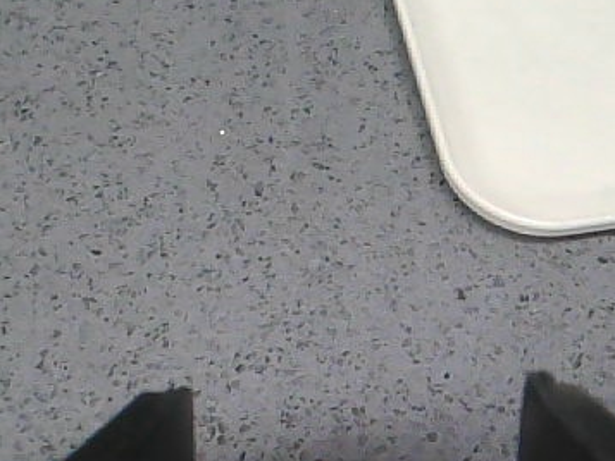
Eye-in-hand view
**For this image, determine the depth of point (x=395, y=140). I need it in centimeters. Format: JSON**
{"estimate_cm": 29}

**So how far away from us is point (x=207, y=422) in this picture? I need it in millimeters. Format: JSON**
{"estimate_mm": 242}

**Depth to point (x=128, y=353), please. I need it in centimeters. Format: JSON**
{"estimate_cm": 25}

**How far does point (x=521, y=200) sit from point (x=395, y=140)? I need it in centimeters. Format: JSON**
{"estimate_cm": 5}

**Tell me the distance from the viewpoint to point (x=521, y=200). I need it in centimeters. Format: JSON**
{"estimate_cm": 28}

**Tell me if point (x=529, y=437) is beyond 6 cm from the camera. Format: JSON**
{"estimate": true}

